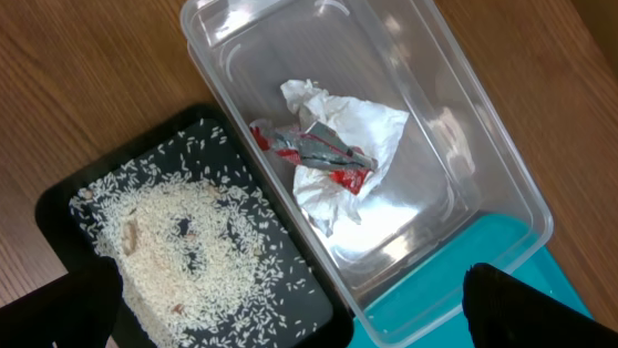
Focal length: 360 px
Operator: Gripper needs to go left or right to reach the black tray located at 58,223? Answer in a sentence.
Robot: Compared with the jaws, the black tray located at 58,223 is off to the left.
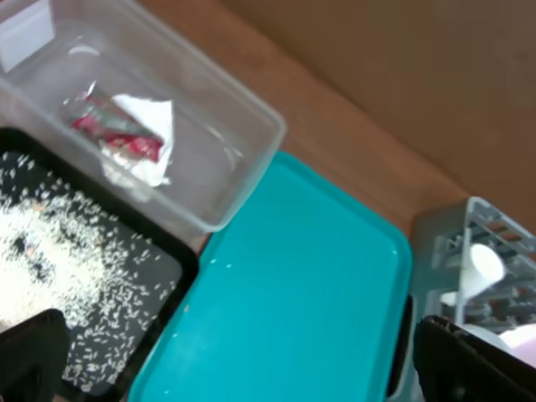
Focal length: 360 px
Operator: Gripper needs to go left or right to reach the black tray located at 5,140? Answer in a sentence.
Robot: Compared with the jaws, the black tray located at 5,140 is off to the left.
